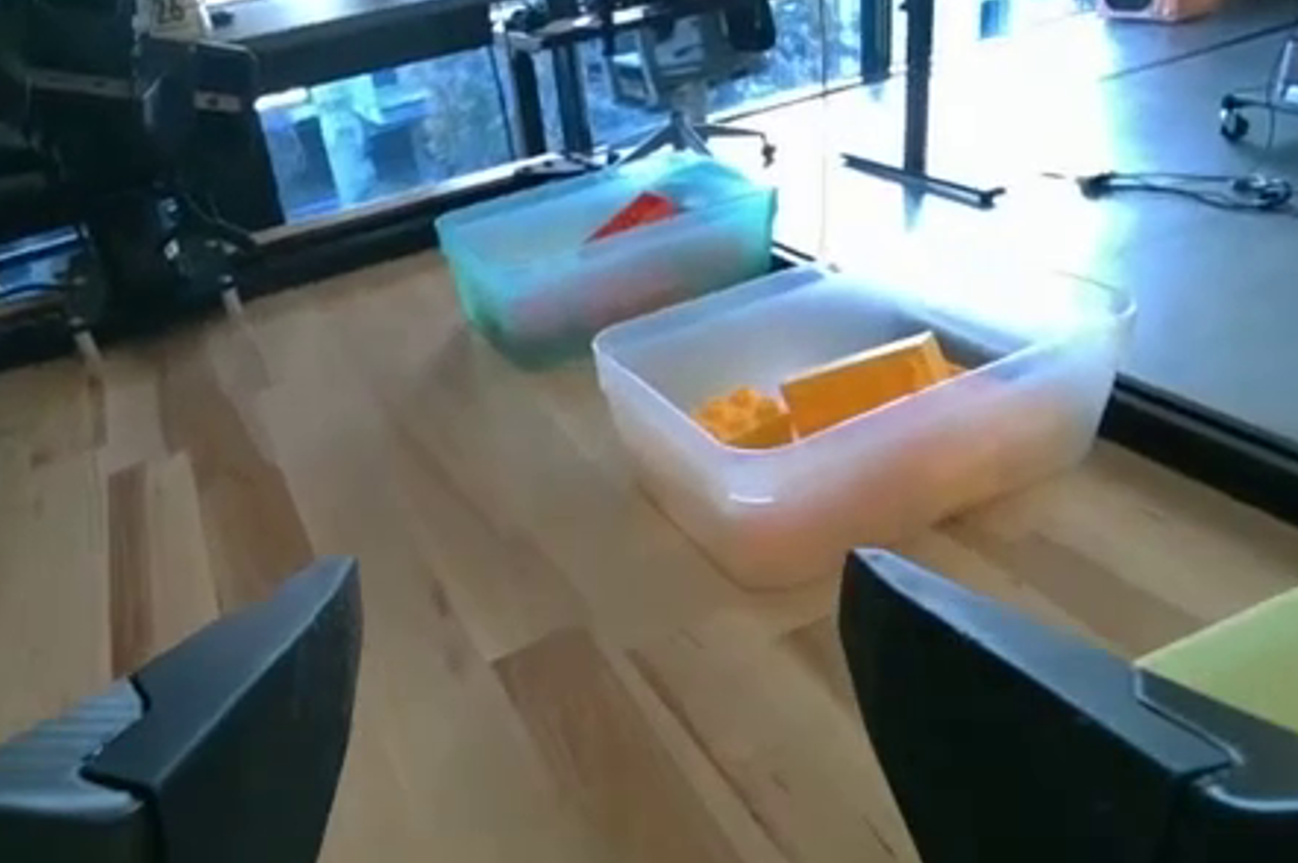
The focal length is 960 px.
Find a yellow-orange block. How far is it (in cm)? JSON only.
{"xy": [858, 383], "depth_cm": 40.2}
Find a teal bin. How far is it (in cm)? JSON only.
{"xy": [550, 283], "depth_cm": 52.4}
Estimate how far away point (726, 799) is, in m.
0.280
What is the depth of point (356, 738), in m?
0.323
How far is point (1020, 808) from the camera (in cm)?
7.4
